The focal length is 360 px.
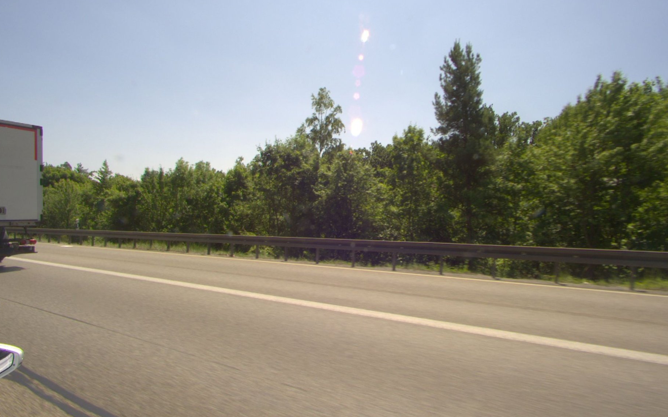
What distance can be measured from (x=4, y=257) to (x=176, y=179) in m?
15.9

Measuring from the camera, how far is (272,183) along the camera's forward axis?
2153 cm

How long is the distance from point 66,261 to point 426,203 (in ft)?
48.9

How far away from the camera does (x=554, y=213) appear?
1370 cm

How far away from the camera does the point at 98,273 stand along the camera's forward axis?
9.17m

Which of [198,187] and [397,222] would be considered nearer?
[397,222]

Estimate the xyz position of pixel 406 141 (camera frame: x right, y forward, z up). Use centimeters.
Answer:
(372, 1838, 329)

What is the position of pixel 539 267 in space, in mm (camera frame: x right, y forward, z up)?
(9864, 16997, -2714)

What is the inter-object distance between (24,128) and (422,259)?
1752cm

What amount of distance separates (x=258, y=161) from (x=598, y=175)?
16949 mm

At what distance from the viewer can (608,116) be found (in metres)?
12.5

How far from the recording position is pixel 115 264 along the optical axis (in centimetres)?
1071

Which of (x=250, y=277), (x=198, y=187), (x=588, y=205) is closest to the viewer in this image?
(x=250, y=277)

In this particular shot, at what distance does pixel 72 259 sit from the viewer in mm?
12068

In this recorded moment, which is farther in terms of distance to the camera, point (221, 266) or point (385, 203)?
point (385, 203)

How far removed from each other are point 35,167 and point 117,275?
12.0ft

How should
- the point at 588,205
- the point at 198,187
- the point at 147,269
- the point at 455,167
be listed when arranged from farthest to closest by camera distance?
the point at 198,187, the point at 455,167, the point at 588,205, the point at 147,269

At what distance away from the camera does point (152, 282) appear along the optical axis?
7831 mm

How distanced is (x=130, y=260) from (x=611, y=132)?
16494 mm

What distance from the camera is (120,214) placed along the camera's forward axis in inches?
1064

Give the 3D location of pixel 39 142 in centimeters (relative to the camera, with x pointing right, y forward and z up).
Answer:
(-816, 1014, 176)

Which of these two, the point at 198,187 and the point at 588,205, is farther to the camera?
the point at 198,187

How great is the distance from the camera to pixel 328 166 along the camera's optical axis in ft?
73.1
